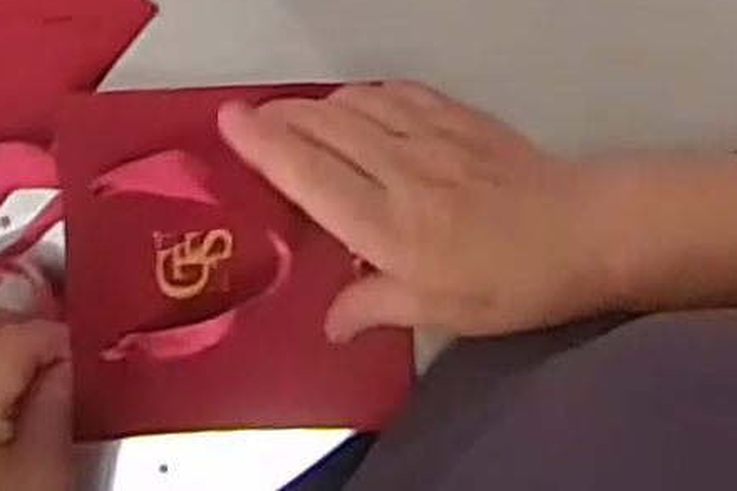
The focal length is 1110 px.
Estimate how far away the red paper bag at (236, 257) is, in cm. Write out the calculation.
Edges: (71, 332), (409, 332)
Physical size ≈ 13.4 cm
Size in the image = 409 − 71 = 338 px
Depth = focal length × physical size ÷ size in the image = 1110 × 13.4 ÷ 338 = 44.0 cm
